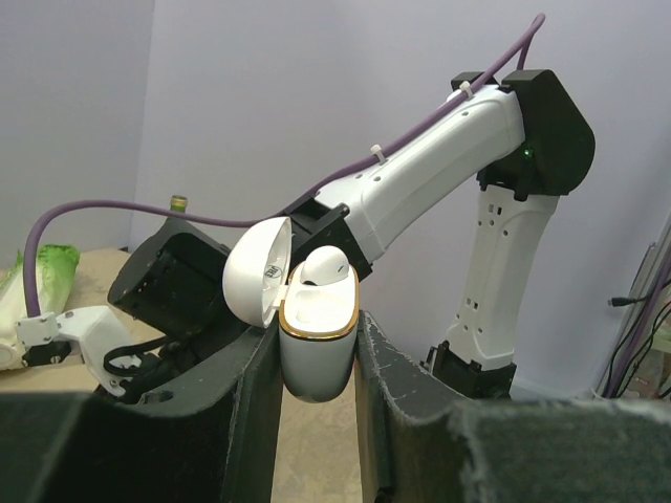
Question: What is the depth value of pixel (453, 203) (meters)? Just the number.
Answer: 0.738

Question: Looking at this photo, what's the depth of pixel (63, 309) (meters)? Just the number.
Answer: 0.565

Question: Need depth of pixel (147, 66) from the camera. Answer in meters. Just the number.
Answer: 0.863

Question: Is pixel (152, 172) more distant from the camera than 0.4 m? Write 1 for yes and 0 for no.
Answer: 1

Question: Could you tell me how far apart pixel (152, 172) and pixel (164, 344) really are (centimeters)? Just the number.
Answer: 72.8

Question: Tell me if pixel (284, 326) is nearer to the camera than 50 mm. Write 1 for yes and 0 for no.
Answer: 0

